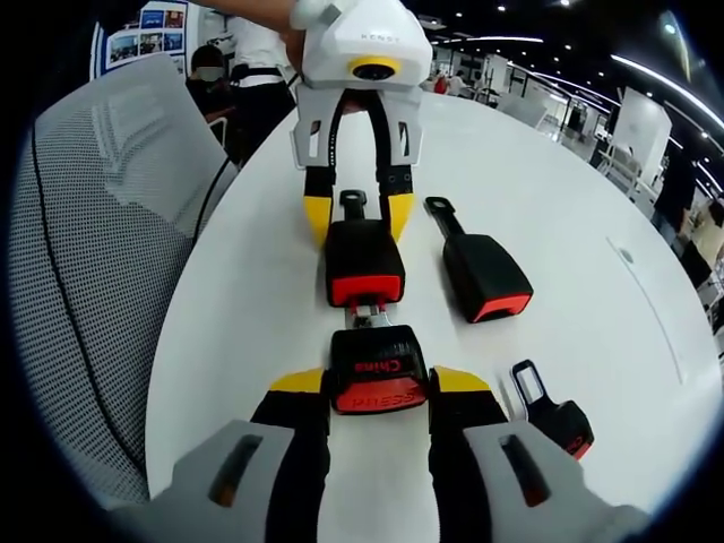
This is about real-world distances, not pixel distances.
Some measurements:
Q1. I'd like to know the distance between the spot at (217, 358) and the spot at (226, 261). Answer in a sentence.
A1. Between the spot at (217, 358) and the spot at (226, 261), the distance is 9.5cm.

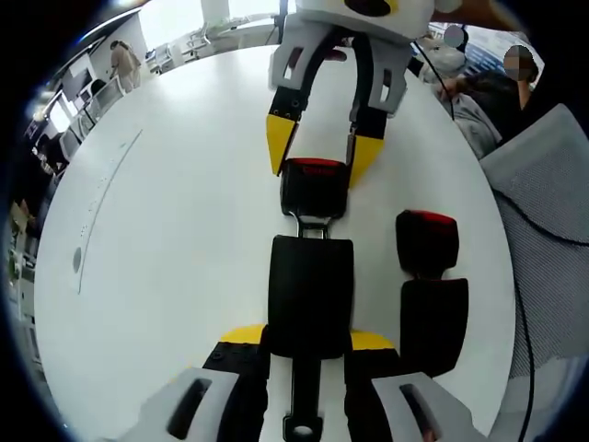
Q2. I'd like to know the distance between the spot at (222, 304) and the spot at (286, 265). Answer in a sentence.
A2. Between the spot at (222, 304) and the spot at (286, 265), the distance is 6.3cm.

